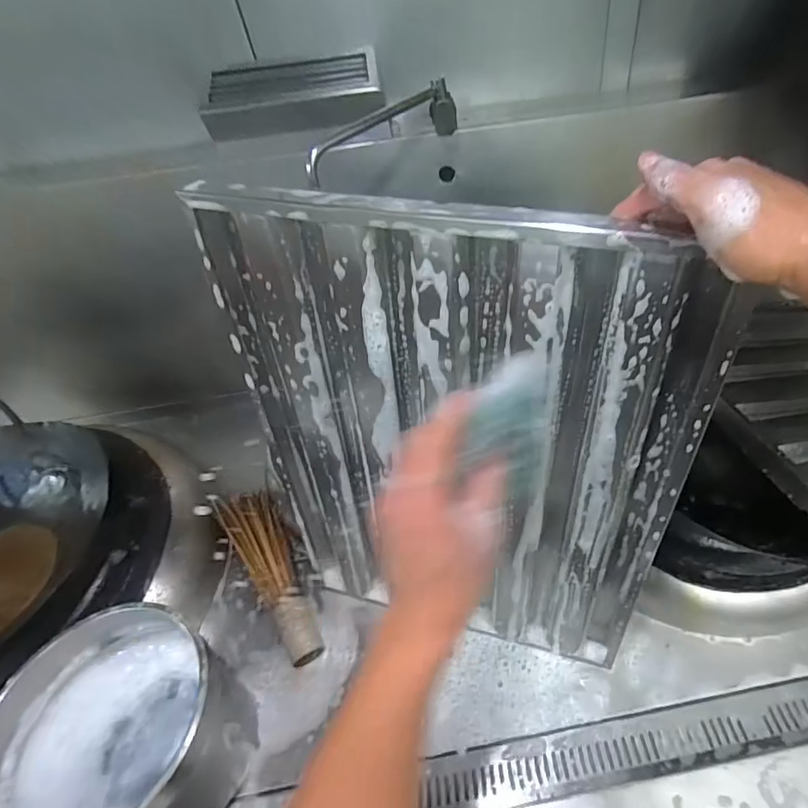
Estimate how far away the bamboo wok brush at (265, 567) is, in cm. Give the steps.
Edges: (234, 495), (319, 656)
Actual size across the line of sight ≈ 28.2 cm
Apparent size = √((319 − 234)² + (656 − 495)²) = 182 px
Focal length ≈ 490 px
Depth = focal length × actual size / apparent size = 490 × 28.2 / 182 = 75.9 cm
